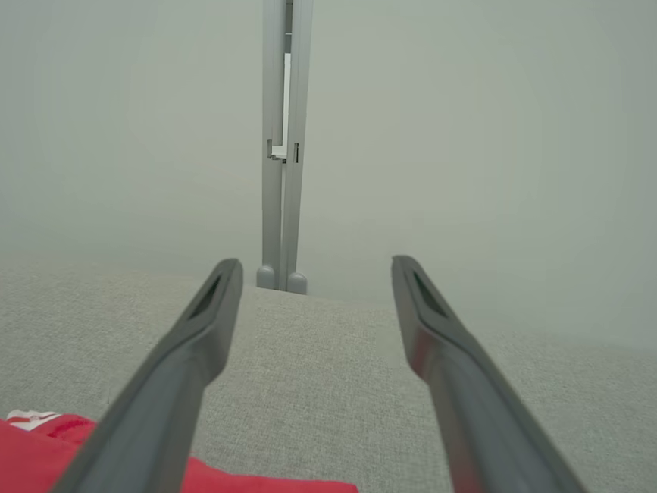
How far does the spot at pixel [132, 200] lie from the point of view of this shot (cm)?
Roughly 76.8 centimetres.
What's the range from the camera to the red packet at [7, 468] (cm)?
I'd estimate 17.0 centimetres.
What depth does the camera see the spot at pixel [289, 91] at (cm)?
The spot at pixel [289, 91] sits about 64.3 centimetres away.
Which object has the greater depth, the spot at pixel [296, 308] or the spot at pixel [146, 268]?
Looks like the spot at pixel [146, 268].
Is it the case that the spot at pixel [587, 350] is closer to the camera than the spot at pixel [92, 343]?
No
The spot at pixel [132, 200] to the red packet at [7, 468], how far (cm)?
The distance is about 68.4 centimetres.
From where this photo was taken, how far away is the spot at pixel [328, 221] (cm)?
Depth: 72.1 centimetres.
